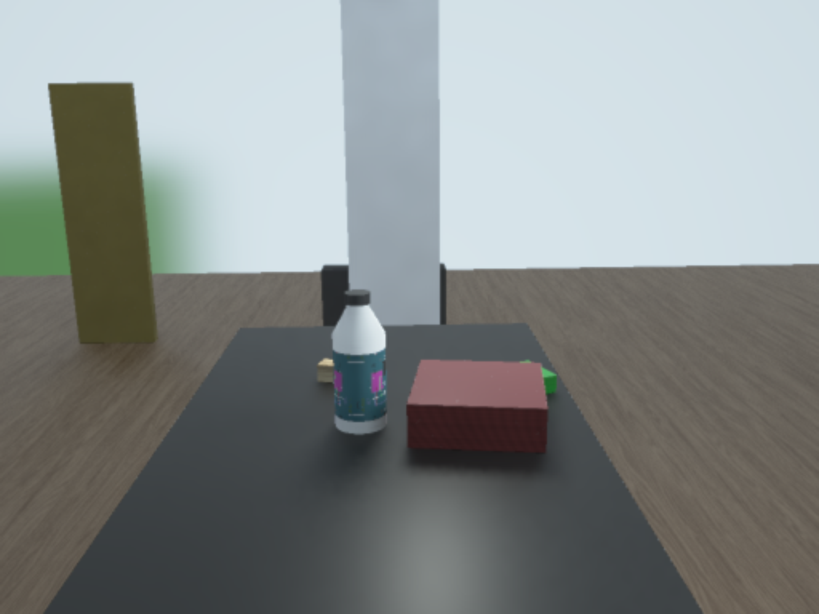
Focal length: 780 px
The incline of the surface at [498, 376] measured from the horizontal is 0 deg.
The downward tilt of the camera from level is 15 deg.
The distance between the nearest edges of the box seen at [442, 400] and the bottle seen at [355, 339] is 33 mm.
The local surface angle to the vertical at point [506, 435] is 0 deg.
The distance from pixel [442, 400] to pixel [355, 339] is 120 mm.
